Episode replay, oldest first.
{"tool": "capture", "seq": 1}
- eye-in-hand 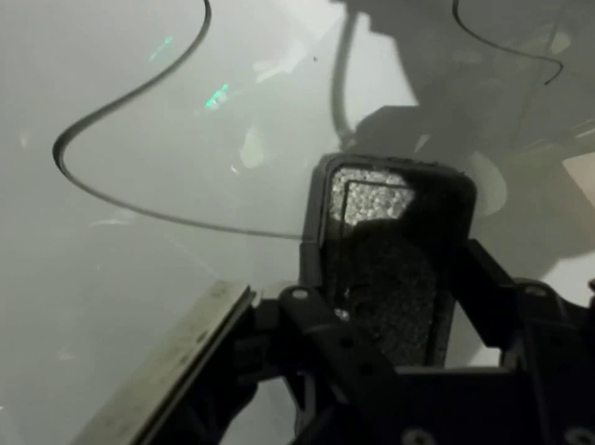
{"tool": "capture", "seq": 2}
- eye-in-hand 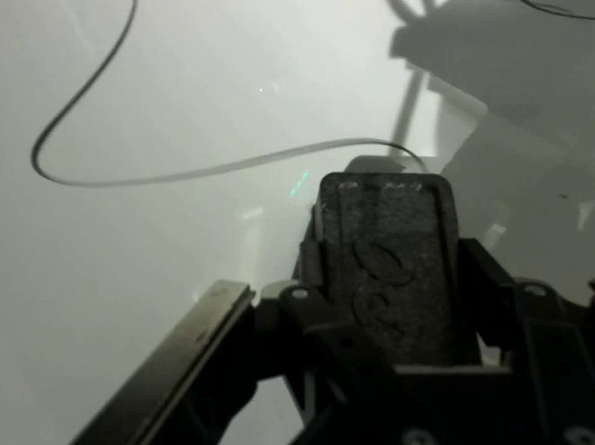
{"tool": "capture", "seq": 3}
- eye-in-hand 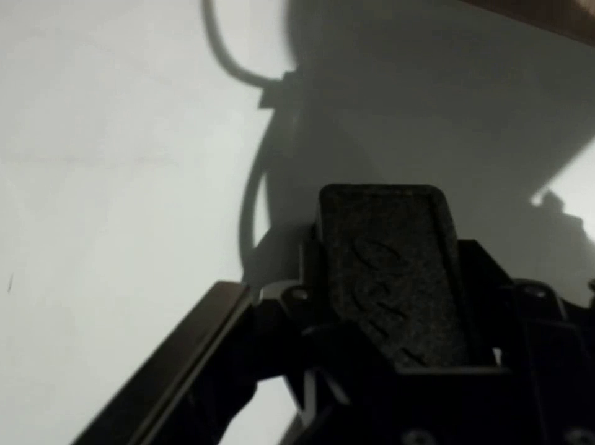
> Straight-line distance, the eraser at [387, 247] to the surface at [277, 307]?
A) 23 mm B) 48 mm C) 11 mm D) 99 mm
B
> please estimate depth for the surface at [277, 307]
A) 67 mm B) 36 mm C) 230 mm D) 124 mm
D
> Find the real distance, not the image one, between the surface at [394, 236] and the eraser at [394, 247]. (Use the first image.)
4 mm
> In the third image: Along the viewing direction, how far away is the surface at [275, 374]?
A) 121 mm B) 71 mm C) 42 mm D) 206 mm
A
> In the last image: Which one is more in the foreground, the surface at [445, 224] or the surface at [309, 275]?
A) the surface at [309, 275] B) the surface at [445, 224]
A
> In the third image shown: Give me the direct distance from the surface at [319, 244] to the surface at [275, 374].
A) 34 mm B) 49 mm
B
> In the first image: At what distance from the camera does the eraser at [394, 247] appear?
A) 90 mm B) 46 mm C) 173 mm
C
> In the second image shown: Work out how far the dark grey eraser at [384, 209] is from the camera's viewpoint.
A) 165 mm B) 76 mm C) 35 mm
A
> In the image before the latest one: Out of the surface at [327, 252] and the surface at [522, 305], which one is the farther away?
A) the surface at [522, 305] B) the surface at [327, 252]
B
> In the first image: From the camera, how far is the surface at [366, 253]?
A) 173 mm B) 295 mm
A
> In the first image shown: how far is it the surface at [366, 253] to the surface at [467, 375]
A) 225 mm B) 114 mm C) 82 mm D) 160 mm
C
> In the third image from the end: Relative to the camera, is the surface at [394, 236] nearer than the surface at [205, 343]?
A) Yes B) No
B
